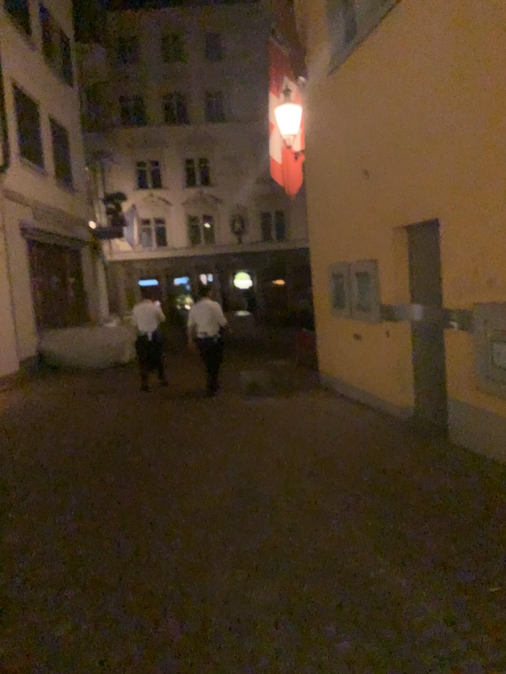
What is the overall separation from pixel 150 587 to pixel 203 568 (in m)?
0.32

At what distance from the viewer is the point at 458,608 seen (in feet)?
8.38

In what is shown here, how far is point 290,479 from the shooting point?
14.4 ft

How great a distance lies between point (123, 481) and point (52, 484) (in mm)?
530

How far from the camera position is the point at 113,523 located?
3.63 m

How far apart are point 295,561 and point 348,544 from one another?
343mm

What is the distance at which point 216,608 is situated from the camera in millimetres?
2648

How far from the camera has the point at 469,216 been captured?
172 inches

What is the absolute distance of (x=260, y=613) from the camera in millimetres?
2600

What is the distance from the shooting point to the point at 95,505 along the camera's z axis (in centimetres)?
393

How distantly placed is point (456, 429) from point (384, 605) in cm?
249

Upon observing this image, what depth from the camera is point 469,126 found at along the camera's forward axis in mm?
4363

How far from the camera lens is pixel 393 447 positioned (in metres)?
4.98

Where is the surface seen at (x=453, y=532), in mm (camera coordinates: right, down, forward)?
(1165, 1171, 3281)

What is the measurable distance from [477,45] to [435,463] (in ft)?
10.4

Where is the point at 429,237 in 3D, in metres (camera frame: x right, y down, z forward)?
(1.50, -0.78, 4.79)

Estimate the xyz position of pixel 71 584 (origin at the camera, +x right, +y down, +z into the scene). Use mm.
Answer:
(-931, 1314, 2922)
